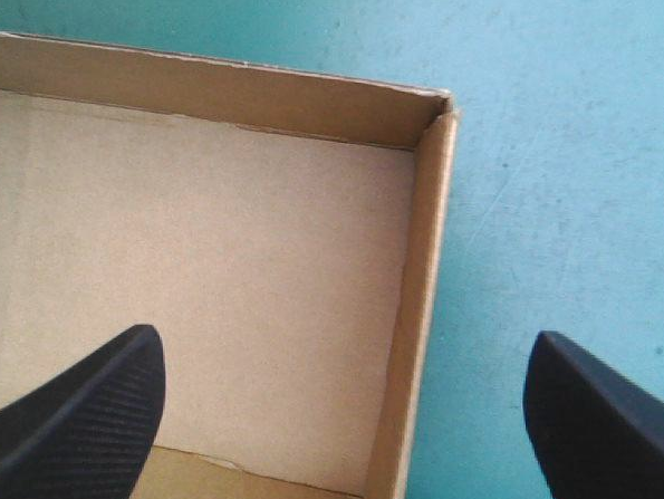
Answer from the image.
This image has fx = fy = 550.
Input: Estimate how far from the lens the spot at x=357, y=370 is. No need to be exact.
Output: 29 centimeters
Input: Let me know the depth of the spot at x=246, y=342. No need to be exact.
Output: 29 centimeters
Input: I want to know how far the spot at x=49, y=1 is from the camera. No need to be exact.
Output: 29 centimeters
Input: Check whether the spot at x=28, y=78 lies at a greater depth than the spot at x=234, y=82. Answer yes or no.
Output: yes
